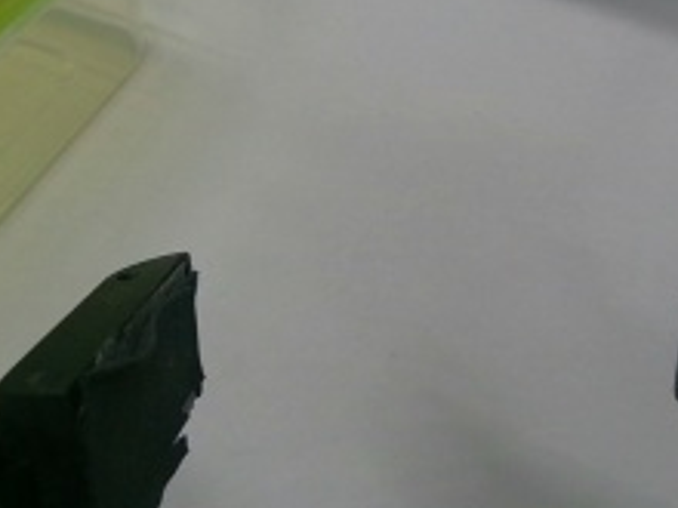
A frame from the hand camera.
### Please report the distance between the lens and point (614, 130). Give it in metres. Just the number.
0.185

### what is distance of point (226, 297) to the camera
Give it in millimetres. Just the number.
163

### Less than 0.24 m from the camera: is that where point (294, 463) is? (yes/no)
Yes.

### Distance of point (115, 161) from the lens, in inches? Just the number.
7.3

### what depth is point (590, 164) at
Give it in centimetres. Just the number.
17.9

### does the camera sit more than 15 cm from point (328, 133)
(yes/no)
Yes.

